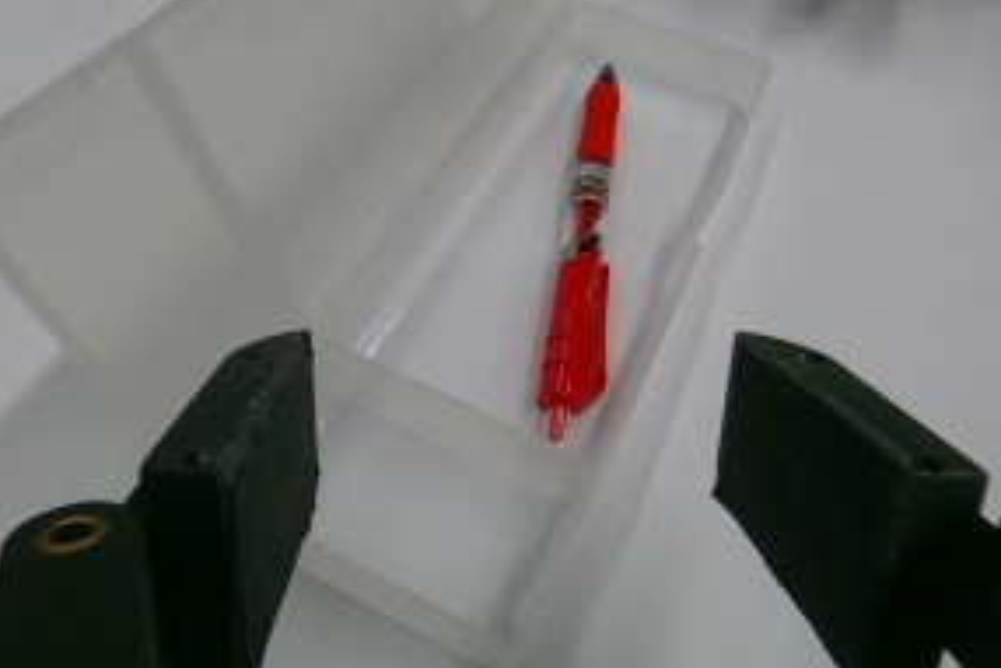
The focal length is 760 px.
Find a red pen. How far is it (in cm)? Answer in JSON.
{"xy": [575, 379], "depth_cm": 18.6}
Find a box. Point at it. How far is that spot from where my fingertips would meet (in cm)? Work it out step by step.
Where the fingertips would meet: pixel (520, 386), depth: about 11.4 cm
Box: pixel (288, 169), depth: about 16.5 cm
Forward = object depth - fingertip depth = 16.5 - 11.4 = 5.1 cm
Right of the fingertips: about -4.6 cm
Down from the fingertips: about -4.4 cm
Straight-line distance = sqrt(forward^2 + right^2 + down^2) = sqrt(5.1^2 + (-4.6)^2 + (-4.4)^2) = 8.2 cm
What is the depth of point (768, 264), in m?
0.226
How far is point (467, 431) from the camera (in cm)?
18.4
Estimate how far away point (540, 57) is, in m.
0.277
